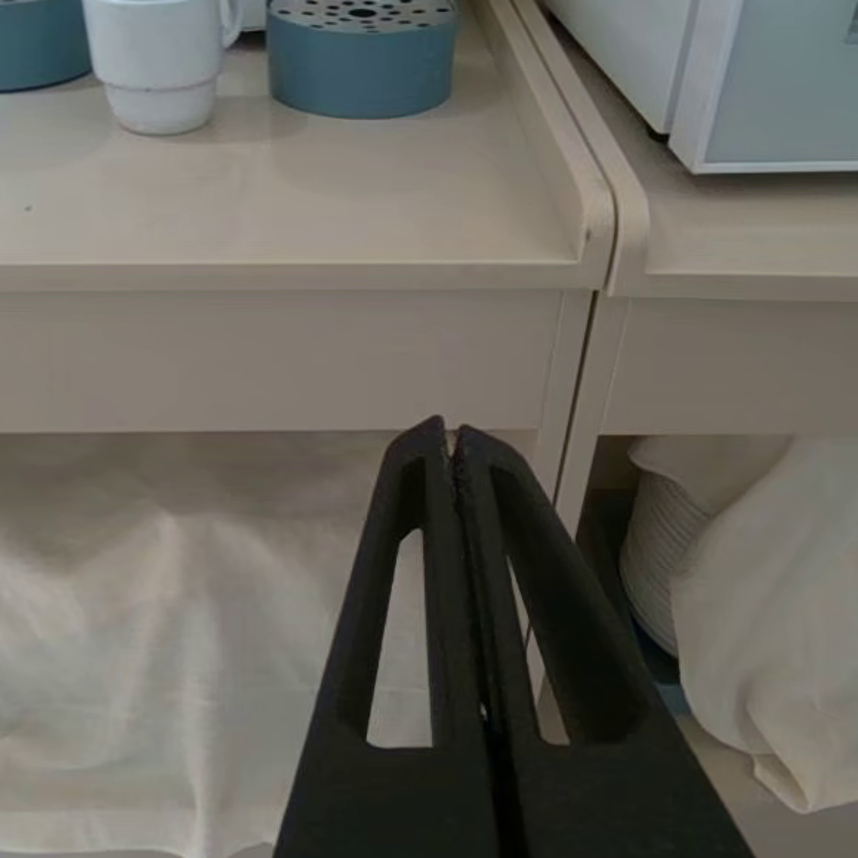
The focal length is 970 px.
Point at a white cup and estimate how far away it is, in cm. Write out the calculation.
Position in the image: (160, 9)
Edges: (90, 52), (224, 52)
Size in pixels = 224 - 90 = 134 px
Actual size ~ 7.1 cm
Distance from the camera = focal length * actual size / size in pixels = 970 * 7.1 / 134 = 51.4 cm
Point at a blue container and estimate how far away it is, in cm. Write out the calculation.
Position in the image: (363, 31)
Edges: (268, 49), (453, 49)
Size in pixels = 453 - 268 = 185 px
Actual size ~ 11.0 cm
Distance from the camera = focal length * actual size / size in pixels = 970 * 11.0 / 185 = 57.7 cm
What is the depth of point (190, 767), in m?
0.754
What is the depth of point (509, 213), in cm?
48.4
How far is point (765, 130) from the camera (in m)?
0.488
